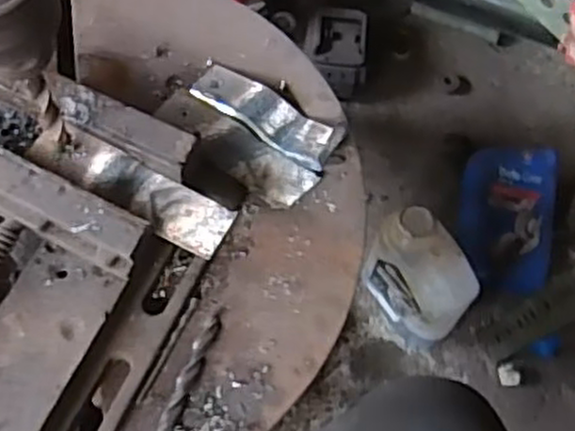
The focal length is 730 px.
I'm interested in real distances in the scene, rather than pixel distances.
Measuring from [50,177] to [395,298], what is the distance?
477mm

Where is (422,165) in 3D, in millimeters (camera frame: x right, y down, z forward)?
(178, -68, 979)

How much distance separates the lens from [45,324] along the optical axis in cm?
42.8

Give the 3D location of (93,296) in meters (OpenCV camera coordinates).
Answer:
(-0.115, 0.047, 0.437)

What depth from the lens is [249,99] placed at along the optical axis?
52.1cm

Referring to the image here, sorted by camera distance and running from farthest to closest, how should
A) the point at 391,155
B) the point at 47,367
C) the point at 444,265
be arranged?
the point at 391,155, the point at 444,265, the point at 47,367

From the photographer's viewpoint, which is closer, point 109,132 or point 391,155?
point 109,132

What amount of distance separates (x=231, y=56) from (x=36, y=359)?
0.257m

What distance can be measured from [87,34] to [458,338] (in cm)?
57.1

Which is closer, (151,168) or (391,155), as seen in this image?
(151,168)

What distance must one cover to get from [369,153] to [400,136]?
0.060 m

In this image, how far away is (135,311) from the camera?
0.462 m

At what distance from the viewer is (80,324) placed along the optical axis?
0.429 metres

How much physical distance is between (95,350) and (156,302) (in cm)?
5.1

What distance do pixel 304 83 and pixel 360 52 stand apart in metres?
0.453

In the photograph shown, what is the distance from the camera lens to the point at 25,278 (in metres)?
0.439

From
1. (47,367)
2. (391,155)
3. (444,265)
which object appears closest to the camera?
(47,367)

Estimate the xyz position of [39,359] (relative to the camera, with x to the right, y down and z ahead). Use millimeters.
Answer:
(-140, 80, 422)

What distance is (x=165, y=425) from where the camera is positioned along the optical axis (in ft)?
1.464

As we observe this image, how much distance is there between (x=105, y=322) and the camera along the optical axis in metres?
0.433

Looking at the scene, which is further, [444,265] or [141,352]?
[444,265]

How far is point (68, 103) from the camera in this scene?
450 millimetres

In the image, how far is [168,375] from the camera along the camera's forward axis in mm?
464
